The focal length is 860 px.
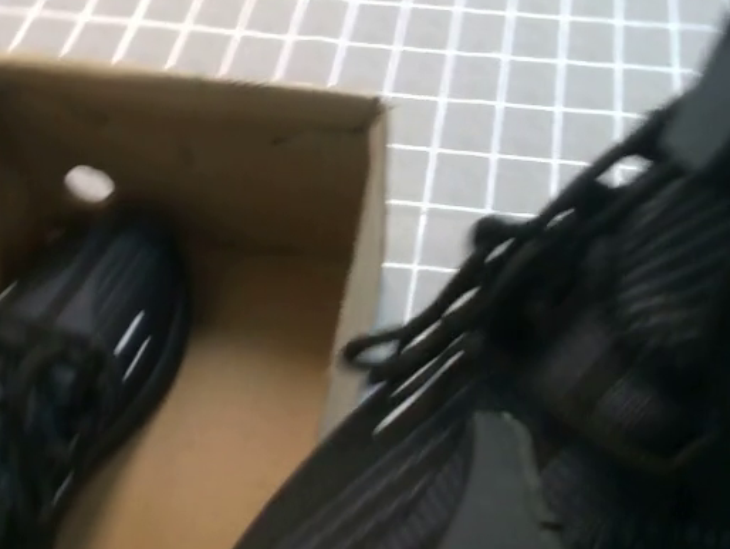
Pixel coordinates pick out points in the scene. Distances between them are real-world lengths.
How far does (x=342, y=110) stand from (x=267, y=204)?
86 mm

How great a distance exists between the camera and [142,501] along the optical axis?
0.416 meters

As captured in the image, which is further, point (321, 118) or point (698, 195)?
point (321, 118)

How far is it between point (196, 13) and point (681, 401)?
551 mm

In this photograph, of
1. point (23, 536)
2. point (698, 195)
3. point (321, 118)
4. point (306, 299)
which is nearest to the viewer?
point (698, 195)

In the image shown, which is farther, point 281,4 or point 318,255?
point 281,4

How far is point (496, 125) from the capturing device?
0.565 meters

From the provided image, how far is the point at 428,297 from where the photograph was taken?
1.604 feet

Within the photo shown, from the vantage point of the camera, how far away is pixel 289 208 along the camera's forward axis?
0.465m

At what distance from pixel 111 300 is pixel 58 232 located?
0.093m

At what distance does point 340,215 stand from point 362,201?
0.062ft

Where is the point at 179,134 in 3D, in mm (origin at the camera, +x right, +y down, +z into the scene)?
(-91, -69, 431)

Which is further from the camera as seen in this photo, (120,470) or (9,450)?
(120,470)

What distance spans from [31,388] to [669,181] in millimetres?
294

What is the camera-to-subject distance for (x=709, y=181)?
15.9 cm

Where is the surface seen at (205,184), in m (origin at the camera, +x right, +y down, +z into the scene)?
(-0.085, -0.048, 0.459)

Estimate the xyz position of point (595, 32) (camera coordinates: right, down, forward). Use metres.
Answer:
(0.162, -0.170, 0.614)

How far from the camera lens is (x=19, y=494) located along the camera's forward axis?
35.0cm

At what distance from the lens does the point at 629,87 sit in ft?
1.905

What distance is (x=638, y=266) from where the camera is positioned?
0.175 metres

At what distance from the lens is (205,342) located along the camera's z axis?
1.536ft

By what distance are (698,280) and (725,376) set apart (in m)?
0.019

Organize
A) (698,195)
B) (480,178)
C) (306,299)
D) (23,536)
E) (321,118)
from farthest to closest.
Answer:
(480,178) > (306,299) > (321,118) > (23,536) > (698,195)
